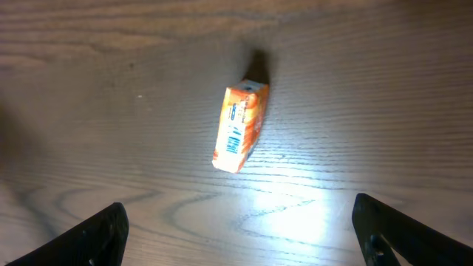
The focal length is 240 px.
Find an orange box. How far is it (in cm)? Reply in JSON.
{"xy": [245, 100], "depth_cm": 18.6}
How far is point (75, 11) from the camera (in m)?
0.260
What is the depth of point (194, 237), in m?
0.327
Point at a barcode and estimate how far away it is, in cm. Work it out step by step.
Location: (235, 134)
Edges: (232, 153), (235, 127)
Apparent span = sqrt((235 - 232)^2 + (153 - 127)^2) = 26 px
Actual span: about 2.3 cm
Distance from the camera = focal length * actual span / apparent span = 240 * 2.3 / 26 = 21.2 cm
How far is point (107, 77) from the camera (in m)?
0.276
